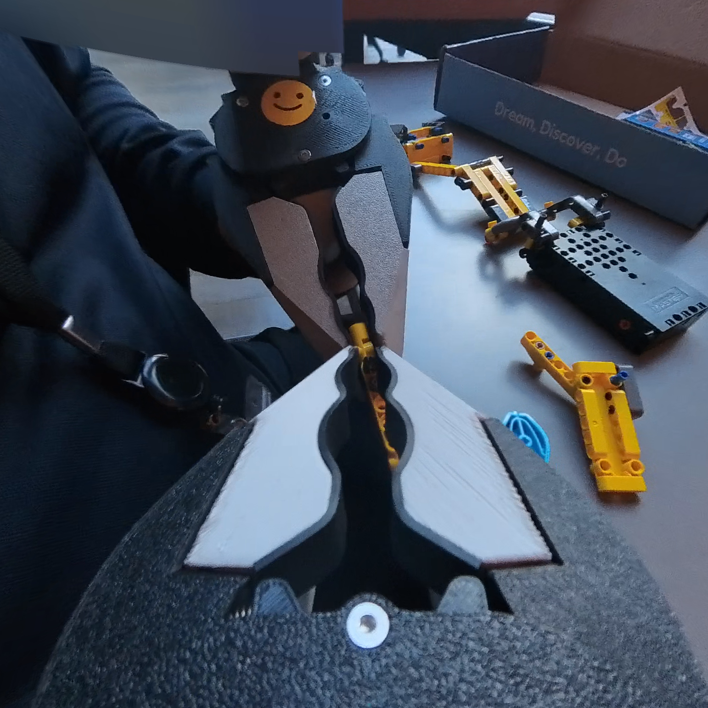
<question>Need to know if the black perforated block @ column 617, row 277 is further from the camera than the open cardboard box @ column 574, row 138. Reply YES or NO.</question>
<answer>NO</answer>
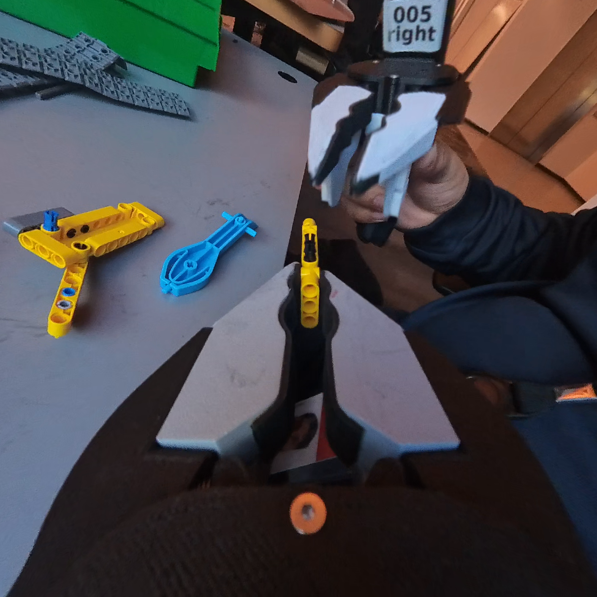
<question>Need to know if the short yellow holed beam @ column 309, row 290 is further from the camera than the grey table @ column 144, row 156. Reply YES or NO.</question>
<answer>NO</answer>
